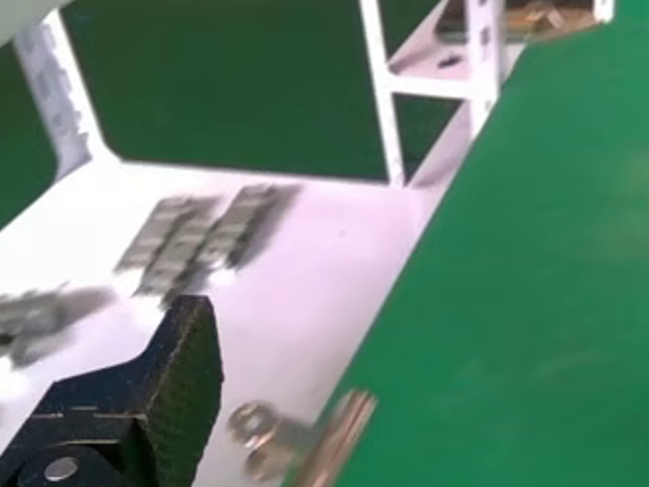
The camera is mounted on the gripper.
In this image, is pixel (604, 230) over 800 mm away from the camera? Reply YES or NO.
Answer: NO
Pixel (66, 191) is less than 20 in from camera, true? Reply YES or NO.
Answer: NO
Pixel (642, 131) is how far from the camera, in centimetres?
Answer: roughly 62.4 cm
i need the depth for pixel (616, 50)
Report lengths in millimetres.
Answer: roughly 735 mm
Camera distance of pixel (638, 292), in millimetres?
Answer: roughly 489 mm
